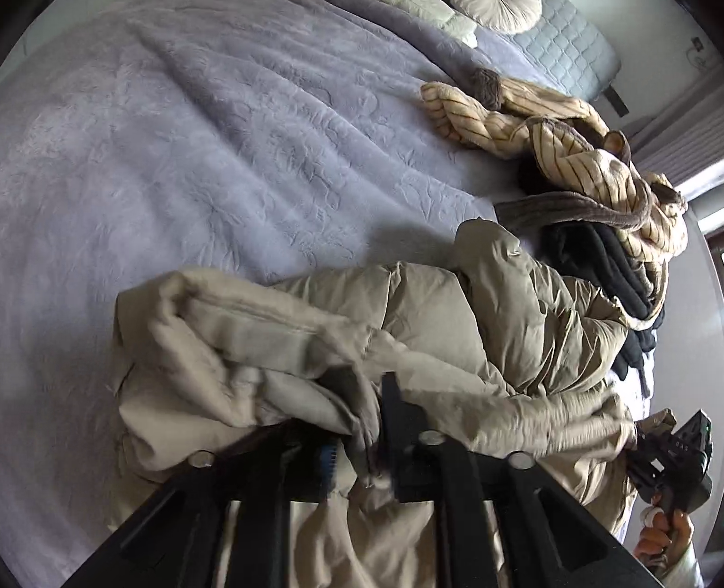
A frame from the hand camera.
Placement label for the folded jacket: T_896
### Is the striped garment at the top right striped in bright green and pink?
No, it's cream with dark stripes

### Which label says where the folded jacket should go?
The folded jacket should go to T_896.

### distance camera point (130,174)
(Unit: mm)
178 millimeters

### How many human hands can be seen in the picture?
One hand

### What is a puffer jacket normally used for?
It is worn to keep a person warm in cold weather.

### How far off is the lavender bed cover near (217,149) from whoever took this picture in mm?
219 millimeters

